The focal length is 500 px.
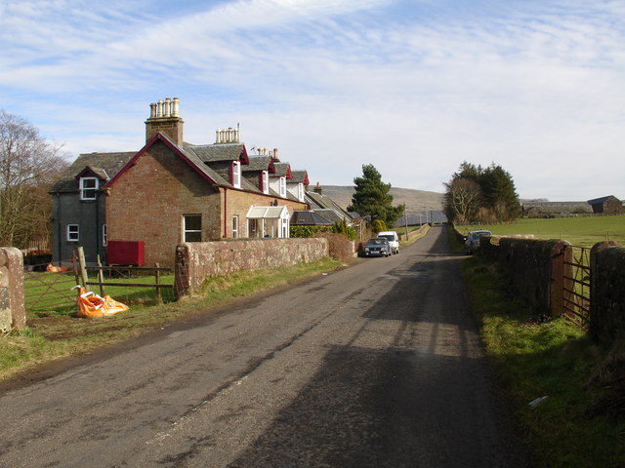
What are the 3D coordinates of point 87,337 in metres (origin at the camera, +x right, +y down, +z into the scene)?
(-4.28, 1.98, 9.52)

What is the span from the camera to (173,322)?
444 inches

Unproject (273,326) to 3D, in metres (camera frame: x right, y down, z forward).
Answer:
(-0.81, 1.94, 10.52)

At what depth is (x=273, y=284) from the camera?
18281 mm

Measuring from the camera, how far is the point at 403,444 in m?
4.64

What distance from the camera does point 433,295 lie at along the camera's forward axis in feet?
50.0

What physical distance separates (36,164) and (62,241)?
13.8m

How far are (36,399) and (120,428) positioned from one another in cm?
170

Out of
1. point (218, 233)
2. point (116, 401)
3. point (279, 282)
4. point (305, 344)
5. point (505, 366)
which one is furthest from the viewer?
point (218, 233)

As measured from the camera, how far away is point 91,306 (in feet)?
42.4

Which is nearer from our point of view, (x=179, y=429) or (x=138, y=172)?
(x=179, y=429)

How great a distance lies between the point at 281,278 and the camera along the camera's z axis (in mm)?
19906

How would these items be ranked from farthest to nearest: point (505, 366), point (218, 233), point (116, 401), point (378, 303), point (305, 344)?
point (218, 233), point (378, 303), point (305, 344), point (505, 366), point (116, 401)

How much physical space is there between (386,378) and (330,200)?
5896 cm

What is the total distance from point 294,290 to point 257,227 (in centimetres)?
1577

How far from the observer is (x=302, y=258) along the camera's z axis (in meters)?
26.3

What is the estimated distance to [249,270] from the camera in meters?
19.2

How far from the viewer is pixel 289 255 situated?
24.3 m

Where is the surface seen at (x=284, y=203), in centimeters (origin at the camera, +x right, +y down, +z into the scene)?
(-216, -238, 3878)

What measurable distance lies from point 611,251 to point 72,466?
7162mm

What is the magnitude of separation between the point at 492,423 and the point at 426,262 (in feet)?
85.2

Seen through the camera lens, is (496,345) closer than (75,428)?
No

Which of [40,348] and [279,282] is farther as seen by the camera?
[279,282]
